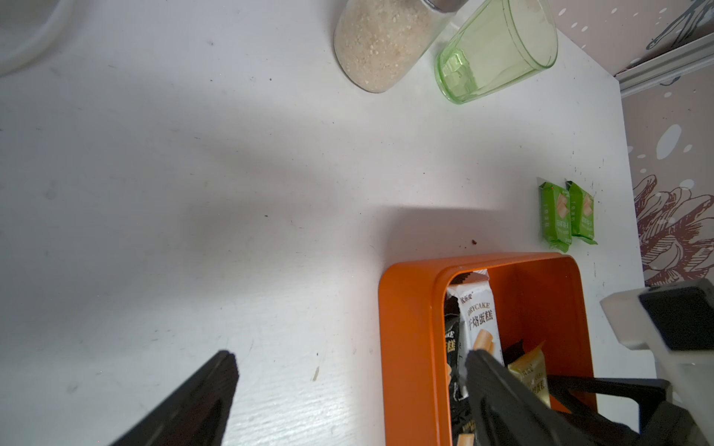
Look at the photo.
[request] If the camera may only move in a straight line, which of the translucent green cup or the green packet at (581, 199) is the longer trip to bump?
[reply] the green packet
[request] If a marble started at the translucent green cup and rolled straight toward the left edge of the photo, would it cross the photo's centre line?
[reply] yes
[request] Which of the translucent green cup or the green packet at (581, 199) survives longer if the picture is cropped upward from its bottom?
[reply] the translucent green cup
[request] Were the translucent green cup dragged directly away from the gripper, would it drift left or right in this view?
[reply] right
